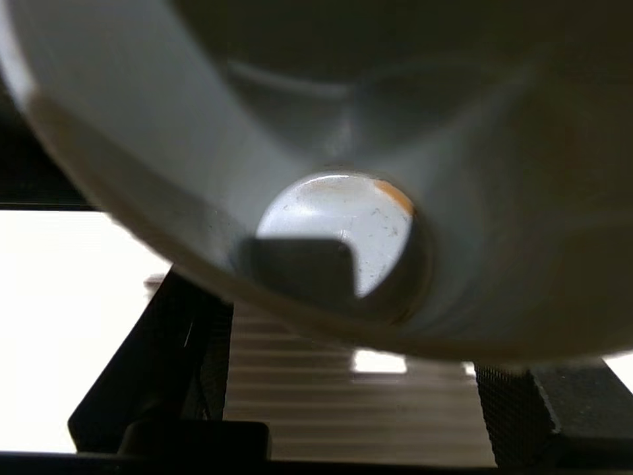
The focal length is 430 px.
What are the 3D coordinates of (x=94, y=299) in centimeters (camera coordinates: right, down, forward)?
(-7.6, 2.1, 14.7)

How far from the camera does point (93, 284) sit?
0.488 ft

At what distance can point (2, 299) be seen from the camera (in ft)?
0.477

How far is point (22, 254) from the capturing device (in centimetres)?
15.1

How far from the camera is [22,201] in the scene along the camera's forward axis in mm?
157

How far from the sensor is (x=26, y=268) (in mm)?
149

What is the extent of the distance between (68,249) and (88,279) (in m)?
0.014

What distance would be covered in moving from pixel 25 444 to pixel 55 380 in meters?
0.020

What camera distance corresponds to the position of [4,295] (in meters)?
0.146

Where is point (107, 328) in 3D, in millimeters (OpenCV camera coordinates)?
(-70, 31, 143)

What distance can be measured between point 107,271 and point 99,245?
1.1 centimetres

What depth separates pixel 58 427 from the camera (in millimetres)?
131

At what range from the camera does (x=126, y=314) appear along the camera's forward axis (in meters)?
0.146

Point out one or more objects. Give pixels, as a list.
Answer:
- cup [345,225]
